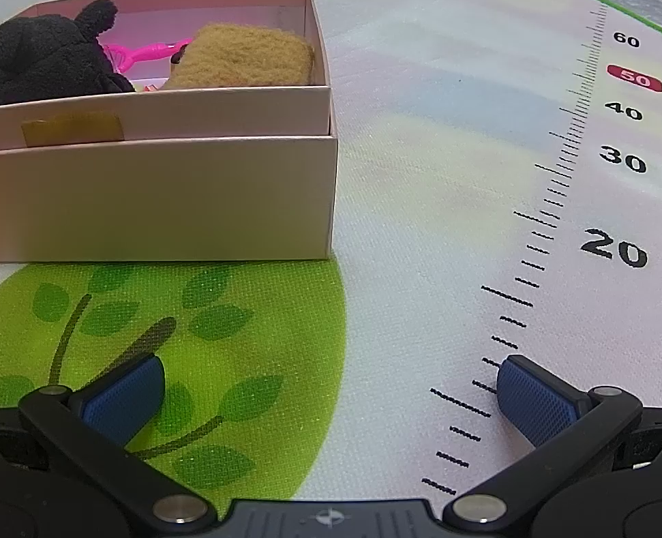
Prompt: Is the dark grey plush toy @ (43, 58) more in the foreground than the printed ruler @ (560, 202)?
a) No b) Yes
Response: b

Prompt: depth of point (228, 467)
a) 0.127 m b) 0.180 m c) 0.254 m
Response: a

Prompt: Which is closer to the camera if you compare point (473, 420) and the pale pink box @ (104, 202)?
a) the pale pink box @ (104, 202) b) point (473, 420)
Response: b

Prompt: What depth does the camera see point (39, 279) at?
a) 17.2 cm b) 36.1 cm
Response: a

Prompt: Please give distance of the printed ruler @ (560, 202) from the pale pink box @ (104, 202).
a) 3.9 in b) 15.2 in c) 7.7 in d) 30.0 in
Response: c

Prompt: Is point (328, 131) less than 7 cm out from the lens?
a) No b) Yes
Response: a

